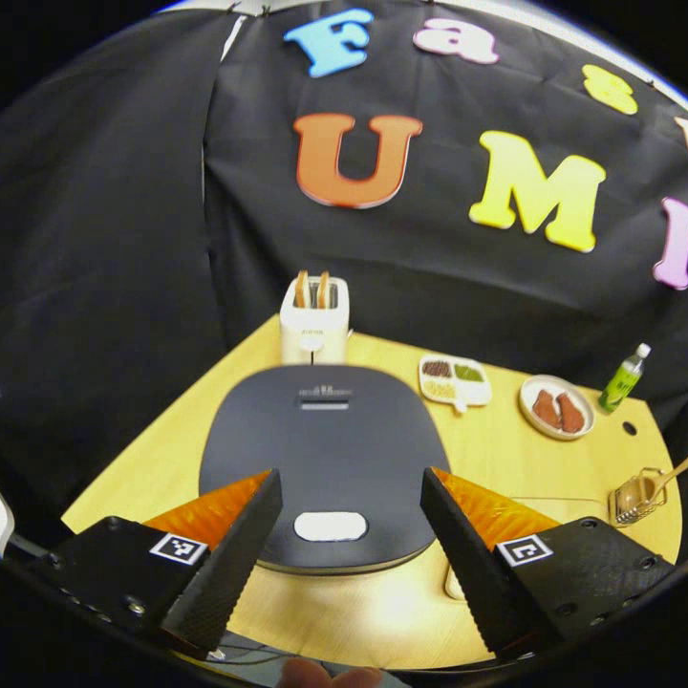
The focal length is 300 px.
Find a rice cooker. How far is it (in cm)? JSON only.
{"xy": [323, 449], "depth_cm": 22.3}
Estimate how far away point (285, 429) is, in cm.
23.6
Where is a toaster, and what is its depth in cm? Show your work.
Pixel: (315, 320)
Edge pixels: (280, 318), (349, 318)
Span in the image = 349 − 280 = 69 px
Actual span ≈ 11.4 cm
Distance = focal length × actual span ÷ span in the image = 300 × 11.4 ÷ 69 = 49.6 cm
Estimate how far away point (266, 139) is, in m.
0.536
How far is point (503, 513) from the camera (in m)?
0.093
